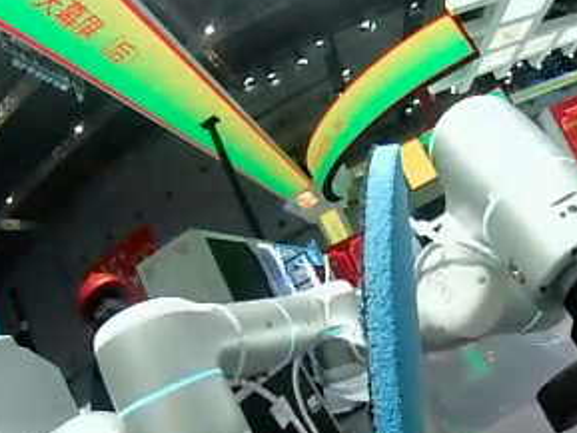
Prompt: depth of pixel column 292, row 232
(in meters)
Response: 8.642 meters

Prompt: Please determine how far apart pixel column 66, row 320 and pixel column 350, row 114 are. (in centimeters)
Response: 652.5 centimeters

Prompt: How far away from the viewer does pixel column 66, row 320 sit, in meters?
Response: 7.051 meters

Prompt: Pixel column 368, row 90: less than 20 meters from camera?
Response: yes

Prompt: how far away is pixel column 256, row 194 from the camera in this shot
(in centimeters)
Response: 869.9 centimeters

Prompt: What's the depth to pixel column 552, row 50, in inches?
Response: 300.3 inches

